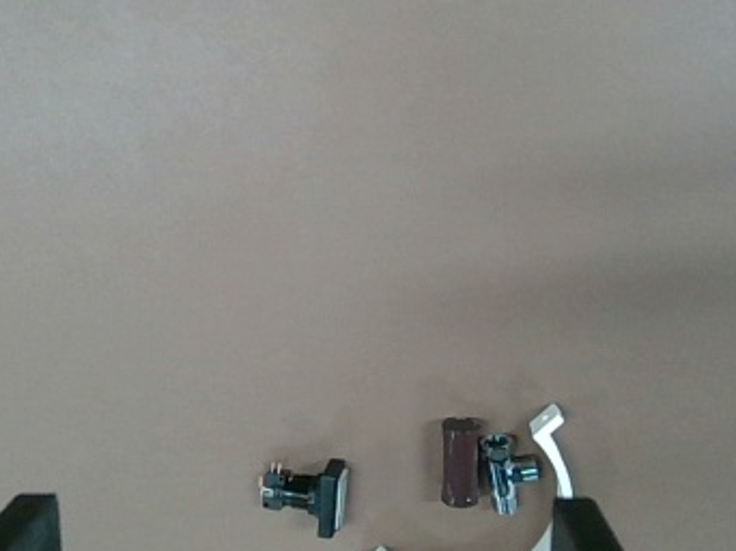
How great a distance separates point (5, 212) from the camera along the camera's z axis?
0.618m

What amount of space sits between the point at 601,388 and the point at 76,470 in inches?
16.20

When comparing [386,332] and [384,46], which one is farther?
[386,332]

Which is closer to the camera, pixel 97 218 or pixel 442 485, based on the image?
pixel 97 218

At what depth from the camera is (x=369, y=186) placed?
61.4 cm

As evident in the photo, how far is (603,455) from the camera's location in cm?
65.2

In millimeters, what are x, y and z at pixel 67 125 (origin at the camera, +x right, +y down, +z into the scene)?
(-221, -111, 605)

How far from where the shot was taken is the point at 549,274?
0.626 meters

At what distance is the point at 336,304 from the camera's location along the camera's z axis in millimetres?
631

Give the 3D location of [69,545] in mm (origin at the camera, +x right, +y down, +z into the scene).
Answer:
(-237, 214, 670)

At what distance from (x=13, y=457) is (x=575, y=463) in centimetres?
43.7

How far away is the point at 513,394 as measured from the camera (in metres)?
0.644

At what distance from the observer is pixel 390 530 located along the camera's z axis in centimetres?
66.6

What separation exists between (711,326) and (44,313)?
0.505m

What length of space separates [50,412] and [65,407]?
0.041ft

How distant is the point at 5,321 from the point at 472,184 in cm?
36.9

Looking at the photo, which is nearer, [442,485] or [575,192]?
[575,192]

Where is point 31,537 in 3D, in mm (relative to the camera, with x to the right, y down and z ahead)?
(-56, 43, 140)

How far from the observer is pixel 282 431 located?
650mm

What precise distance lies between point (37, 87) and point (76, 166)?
64 millimetres

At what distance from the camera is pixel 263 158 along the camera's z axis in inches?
24.01
